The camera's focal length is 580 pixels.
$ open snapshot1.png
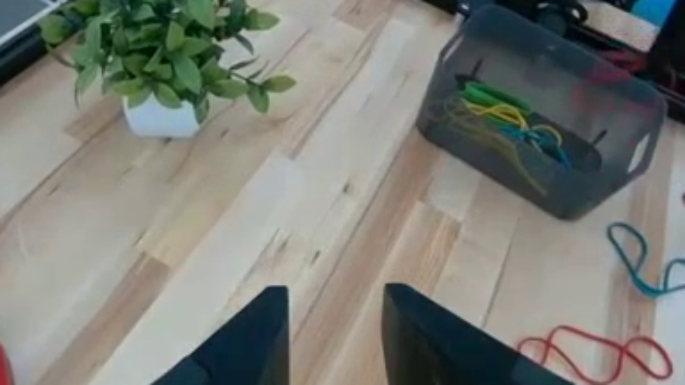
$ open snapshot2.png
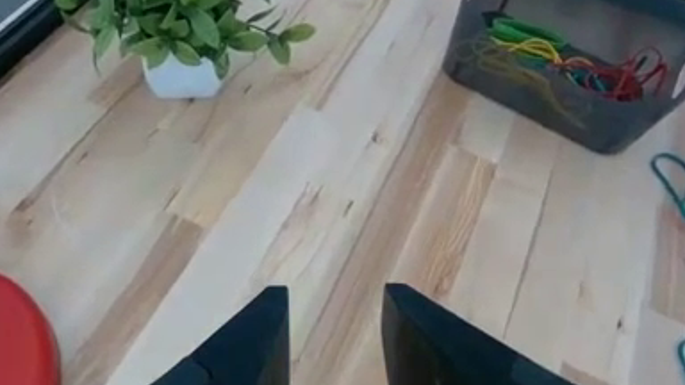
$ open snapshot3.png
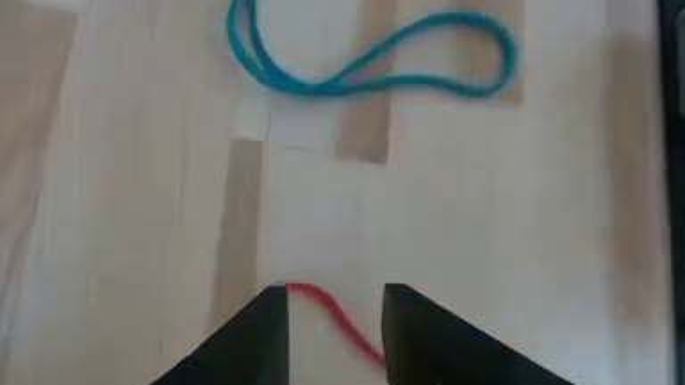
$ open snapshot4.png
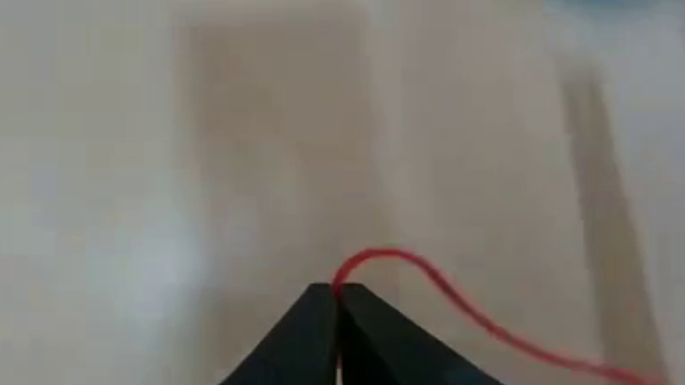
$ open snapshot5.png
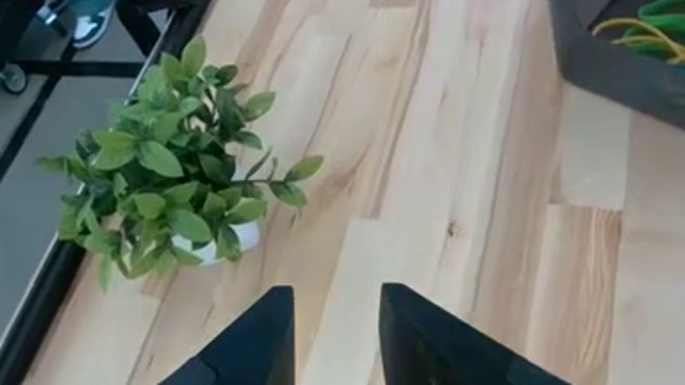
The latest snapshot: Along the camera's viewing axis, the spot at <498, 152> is 42.9 centimetres out.
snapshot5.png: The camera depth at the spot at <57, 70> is 212.4 centimetres.
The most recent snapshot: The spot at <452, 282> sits 38.7 centimetres from the camera.
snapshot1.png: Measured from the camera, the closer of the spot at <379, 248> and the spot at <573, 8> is the spot at <379, 248>.
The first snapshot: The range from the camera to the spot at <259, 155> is 50.6 centimetres.
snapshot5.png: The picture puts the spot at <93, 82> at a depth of 201.9 centimetres.
